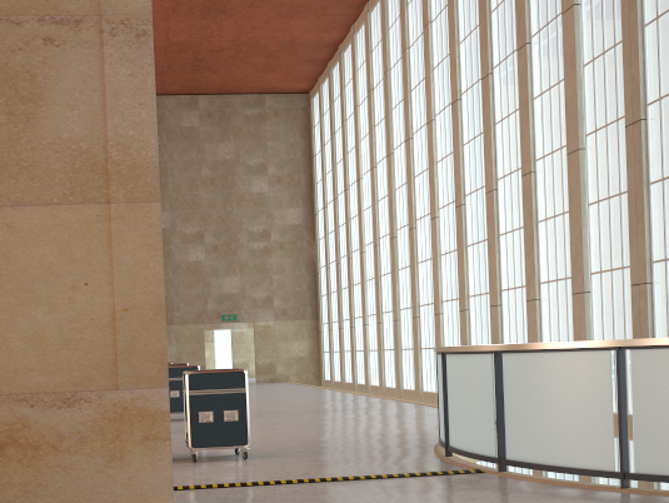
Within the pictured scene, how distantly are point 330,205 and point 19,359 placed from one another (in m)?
51.1

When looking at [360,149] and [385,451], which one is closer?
[385,451]

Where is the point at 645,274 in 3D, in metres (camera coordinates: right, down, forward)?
(6.68, 0.53, 24.29)

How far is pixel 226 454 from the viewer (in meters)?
19.5

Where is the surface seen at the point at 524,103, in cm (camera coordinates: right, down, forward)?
(523, -404, 3160)

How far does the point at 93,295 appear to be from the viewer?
40.0ft

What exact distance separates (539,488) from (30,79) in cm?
761

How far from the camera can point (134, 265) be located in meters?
12.3

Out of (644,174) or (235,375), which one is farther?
(644,174)

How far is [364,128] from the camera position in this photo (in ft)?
175

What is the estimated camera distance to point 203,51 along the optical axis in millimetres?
57951

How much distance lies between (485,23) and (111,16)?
23.9 metres

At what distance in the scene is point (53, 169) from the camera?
12236 millimetres

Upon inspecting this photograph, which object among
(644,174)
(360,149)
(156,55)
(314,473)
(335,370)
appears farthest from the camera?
(335,370)

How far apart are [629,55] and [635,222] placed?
3.62 m

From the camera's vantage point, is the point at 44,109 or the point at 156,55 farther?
the point at 156,55

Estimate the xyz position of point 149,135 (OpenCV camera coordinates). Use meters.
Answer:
(-2.06, -1.27, 12.42)

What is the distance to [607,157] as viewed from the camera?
87.1ft

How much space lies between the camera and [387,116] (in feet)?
158

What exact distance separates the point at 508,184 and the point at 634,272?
9.06 m

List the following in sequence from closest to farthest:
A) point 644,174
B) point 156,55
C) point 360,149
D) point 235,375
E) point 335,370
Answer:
point 235,375 → point 644,174 → point 360,149 → point 156,55 → point 335,370

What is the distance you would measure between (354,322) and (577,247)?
1151 inches

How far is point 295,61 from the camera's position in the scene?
60.9 metres
